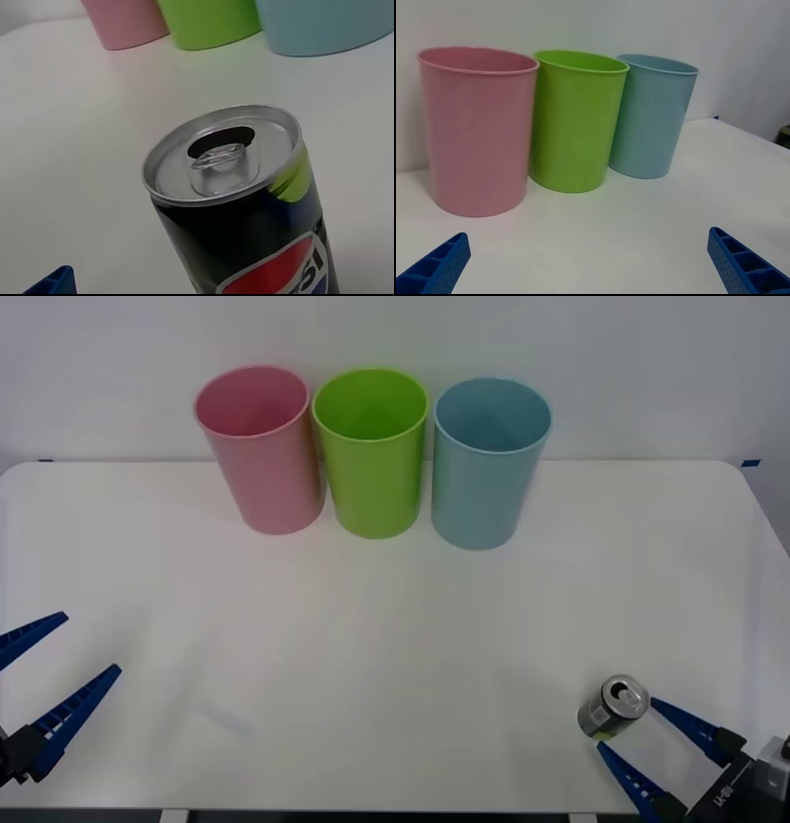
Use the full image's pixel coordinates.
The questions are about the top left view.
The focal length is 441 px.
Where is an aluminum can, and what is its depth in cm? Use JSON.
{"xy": [248, 240], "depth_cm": 12.5}
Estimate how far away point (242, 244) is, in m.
0.126
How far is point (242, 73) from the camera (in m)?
0.452
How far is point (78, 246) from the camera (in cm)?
28.5
